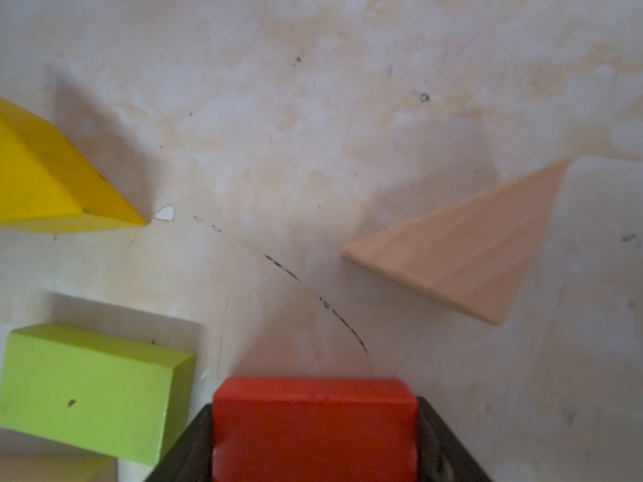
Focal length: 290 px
Which horizontal direction does the red block at column 313, row 434 take toward the tan wedge at column 458, row 254 in this image, right or left? Right
Looking at the picture, are the fingertips to the right or to the left of the lime block at column 87, row 394? Right
Should the gripper be moved down or up in the picture so that it moves toward the tan wedge at column 458, row 254? Up
Should the tan wedge at column 458, row 254 go down or up in the frame in order to reach the red block at column 313, row 434? Down
To get to the tan wedge at column 458, row 254, what vertical direction in the photo does the lime block at column 87, row 394 need to move in? Up
